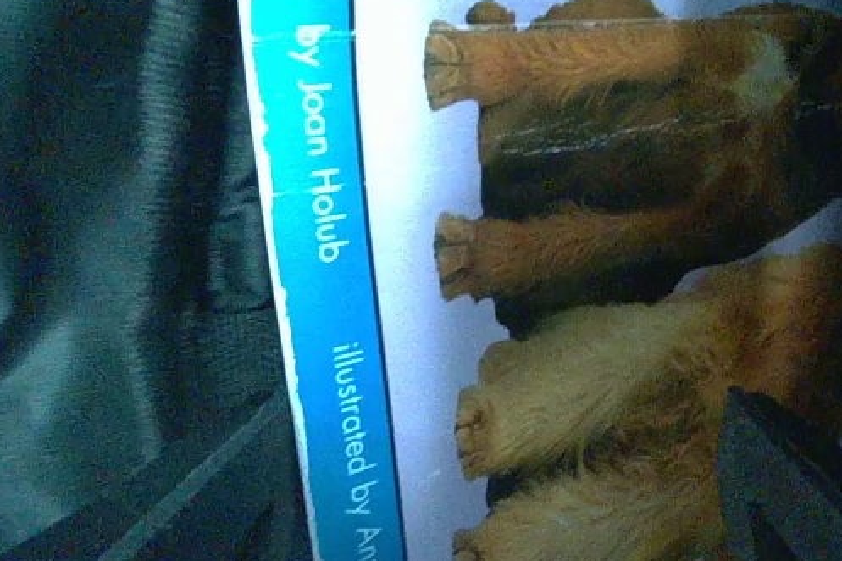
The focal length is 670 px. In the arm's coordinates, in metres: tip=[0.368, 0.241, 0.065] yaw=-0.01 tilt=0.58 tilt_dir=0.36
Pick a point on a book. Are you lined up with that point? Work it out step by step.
Book: at (402, 158)
Spot straight below the gripper: (509, 425)
Offset right in the image: about -0.015 m
Offset up in the image: about 0.040 m
Image right, in the arm's axes = (cos(yaw), sin(yaw)) = (cos(-0.01), sin(-0.01)) = (1.000, -0.010)
Image up, in the arm's axes = (-sin(yaw), cos(yaw)) = (0.010, 1.000)
Move = offset right * image right + offset up * image up = -0.015 * (1.000, -0.010) + 0.040 * (0.010, 1.000) = (-0.015, 0.040) m
Goal = tip + move = (0.368, 0.241) + (-0.015, 0.040) = (0.353, 0.281) m
Length of the move = sqrt((-0.015)^2 + 0.040^2) = 0.043 m
Lined up (within 0.02 m)? 0.043 >= 0.02, so no
